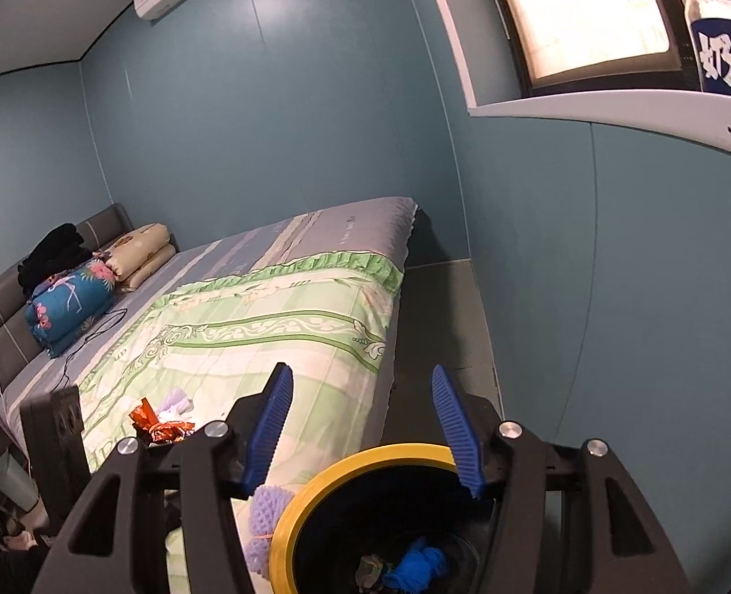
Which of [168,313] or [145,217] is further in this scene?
[145,217]

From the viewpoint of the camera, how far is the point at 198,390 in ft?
1.916

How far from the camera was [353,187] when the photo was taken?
170.9 cm

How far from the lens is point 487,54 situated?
2.007ft

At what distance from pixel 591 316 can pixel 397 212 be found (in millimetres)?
1264

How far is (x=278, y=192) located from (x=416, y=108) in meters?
0.949

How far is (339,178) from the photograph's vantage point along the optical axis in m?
1.692

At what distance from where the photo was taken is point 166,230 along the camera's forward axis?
2.012 metres

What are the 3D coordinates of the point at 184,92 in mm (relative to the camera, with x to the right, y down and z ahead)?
(-1198, -1337, 1489)

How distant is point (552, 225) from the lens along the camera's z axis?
0.327 m

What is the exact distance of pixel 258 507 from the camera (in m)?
0.308

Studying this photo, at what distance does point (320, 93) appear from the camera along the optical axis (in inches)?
56.72

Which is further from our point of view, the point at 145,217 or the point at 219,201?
the point at 145,217

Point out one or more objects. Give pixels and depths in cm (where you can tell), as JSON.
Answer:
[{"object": "orange snack wrapper", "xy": [157, 427], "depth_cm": 41.0}, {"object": "purple foam net", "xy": [267, 513]}, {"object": "labelled jar", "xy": [722, 58]}, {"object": "small wrapper", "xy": [371, 569]}, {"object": "bed", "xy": [272, 314], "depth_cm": 74.6}]

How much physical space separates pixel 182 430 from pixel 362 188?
156.0cm

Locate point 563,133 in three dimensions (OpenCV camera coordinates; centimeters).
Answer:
(19.2, -15.7, 22.9)

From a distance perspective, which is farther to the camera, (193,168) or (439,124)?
(193,168)

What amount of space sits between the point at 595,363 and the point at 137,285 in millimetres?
2220
